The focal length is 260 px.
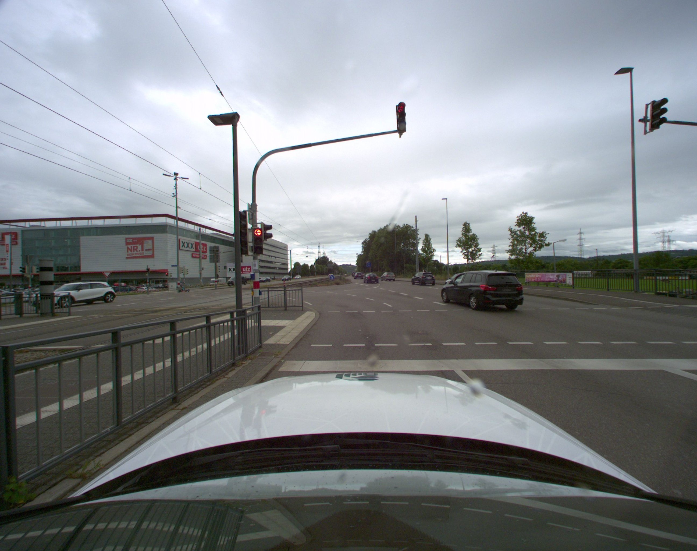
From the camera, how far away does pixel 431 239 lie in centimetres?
4804

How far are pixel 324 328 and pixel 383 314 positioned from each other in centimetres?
301

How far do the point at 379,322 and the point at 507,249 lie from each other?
2338cm

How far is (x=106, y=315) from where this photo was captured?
37.2ft

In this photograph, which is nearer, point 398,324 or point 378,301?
point 398,324

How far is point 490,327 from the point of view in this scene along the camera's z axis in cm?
726

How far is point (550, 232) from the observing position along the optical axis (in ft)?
77.5

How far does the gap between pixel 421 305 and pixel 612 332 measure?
668cm

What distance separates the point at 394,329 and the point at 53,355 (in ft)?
24.9

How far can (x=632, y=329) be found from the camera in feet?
22.2

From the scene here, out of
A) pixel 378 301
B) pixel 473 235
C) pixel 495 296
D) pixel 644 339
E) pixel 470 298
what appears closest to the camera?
pixel 644 339

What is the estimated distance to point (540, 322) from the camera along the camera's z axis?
781 cm

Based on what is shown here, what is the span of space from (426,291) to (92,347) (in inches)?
752

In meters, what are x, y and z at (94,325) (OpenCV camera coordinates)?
(-8.61, 1.70, 8.69)

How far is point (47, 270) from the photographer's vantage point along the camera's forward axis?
1140 cm

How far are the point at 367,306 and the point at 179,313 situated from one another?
324 inches

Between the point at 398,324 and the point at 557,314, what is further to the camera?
the point at 557,314

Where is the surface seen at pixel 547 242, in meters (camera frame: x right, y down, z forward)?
(17.66, -2.81, 23.71)

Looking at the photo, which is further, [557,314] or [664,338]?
[557,314]

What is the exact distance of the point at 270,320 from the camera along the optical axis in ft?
28.7

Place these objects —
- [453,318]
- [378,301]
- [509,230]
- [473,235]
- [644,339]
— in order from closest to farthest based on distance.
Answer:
[644,339] → [453,318] → [378,301] → [509,230] → [473,235]

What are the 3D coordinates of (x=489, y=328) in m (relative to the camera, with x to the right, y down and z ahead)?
(3.73, 1.47, 7.16)

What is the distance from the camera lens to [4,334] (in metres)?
7.69
